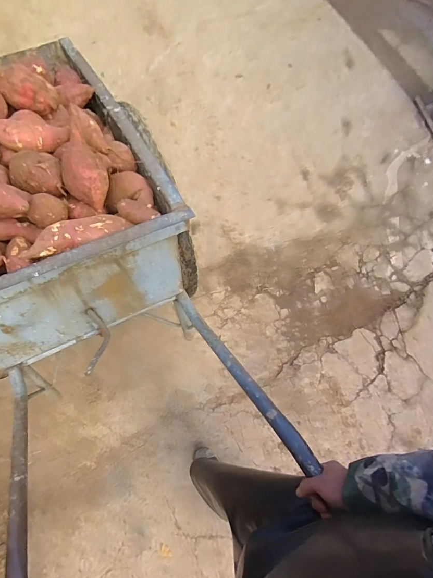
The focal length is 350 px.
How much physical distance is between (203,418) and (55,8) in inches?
99.79

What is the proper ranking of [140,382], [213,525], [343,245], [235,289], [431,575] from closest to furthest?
[431,575] → [213,525] → [140,382] → [235,289] → [343,245]

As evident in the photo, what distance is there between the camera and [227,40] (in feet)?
7.304

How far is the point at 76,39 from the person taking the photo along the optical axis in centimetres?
205.7

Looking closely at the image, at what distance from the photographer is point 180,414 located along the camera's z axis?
1386mm

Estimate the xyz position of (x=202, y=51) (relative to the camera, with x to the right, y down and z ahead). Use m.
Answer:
(-0.094, -1.412, 2.182)

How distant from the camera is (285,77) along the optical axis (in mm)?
2175

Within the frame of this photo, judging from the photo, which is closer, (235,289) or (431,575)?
(431,575)

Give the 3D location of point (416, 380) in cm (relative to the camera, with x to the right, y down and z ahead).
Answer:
(86.2, 40.7, 156.2)

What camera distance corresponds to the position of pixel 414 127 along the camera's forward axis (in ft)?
7.276

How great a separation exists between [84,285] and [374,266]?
1.530 meters

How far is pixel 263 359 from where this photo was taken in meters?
1.535

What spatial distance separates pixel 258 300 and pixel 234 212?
18.59 inches

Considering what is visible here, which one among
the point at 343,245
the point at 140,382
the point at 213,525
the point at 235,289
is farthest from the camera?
the point at 343,245

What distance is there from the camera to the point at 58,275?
717 millimetres

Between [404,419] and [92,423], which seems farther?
[404,419]

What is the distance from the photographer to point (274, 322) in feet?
5.318

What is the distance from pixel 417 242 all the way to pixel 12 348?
6.399 ft

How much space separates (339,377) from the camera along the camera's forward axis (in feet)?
5.022

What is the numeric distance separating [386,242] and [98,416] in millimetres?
1658

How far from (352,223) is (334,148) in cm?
45.6

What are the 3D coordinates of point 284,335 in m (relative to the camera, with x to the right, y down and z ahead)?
(0.304, 0.220, 1.601)

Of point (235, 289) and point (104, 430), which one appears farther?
point (235, 289)
